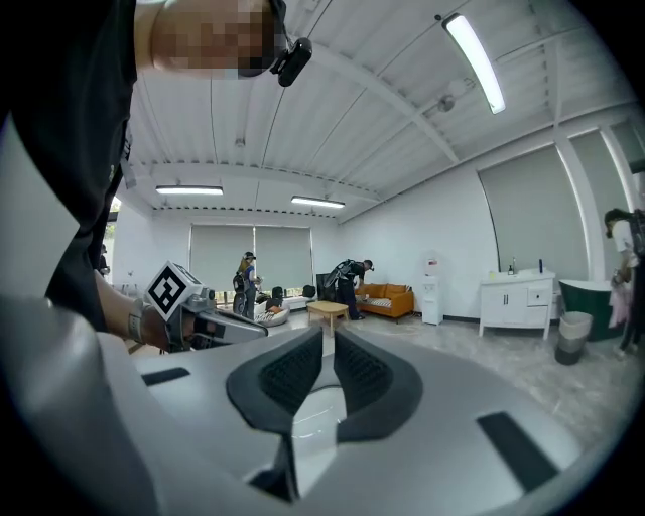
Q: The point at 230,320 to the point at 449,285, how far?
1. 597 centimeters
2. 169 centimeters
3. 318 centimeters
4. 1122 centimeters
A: 3.
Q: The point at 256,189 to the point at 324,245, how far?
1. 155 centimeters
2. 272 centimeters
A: 2.
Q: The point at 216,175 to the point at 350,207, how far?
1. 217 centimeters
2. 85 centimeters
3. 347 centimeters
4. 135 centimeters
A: 3.
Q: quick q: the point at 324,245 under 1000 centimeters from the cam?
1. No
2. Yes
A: 2.
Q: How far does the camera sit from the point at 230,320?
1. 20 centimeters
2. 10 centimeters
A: 1.
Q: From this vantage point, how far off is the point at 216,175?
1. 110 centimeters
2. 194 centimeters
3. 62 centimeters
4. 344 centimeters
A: 2.
